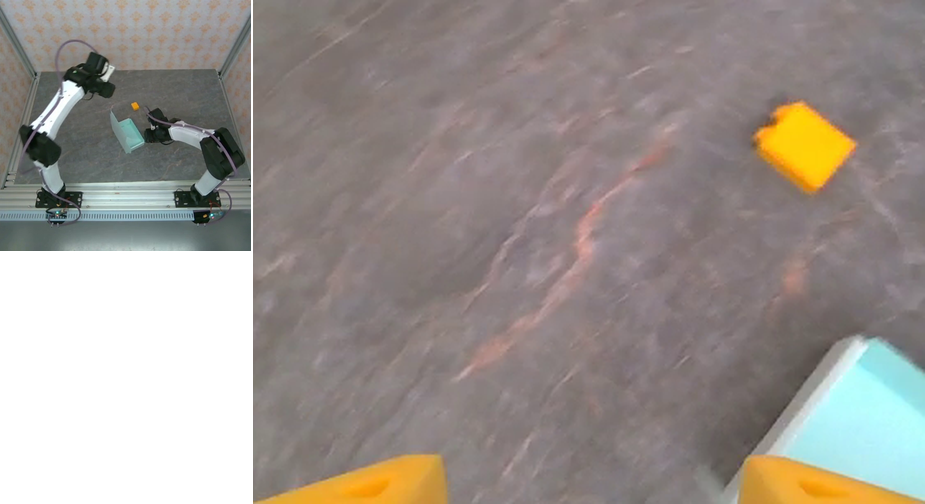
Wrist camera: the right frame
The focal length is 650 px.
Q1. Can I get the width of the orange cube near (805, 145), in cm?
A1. Best guess: 4.3 cm.

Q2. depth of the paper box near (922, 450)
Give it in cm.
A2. It's about 32.2 cm away.

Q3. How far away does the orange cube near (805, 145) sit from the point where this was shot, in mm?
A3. That's 340 mm.

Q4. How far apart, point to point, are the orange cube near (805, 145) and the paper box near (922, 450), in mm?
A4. ~165 mm

